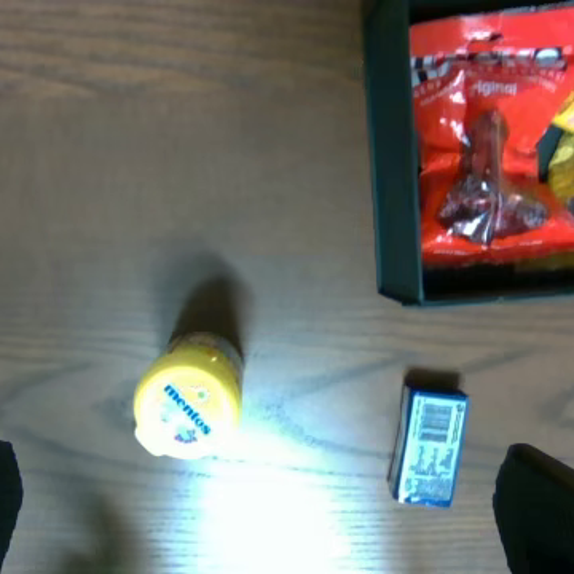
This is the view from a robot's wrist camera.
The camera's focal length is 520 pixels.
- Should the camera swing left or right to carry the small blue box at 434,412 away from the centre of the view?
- Left
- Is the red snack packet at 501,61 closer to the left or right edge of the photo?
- Right
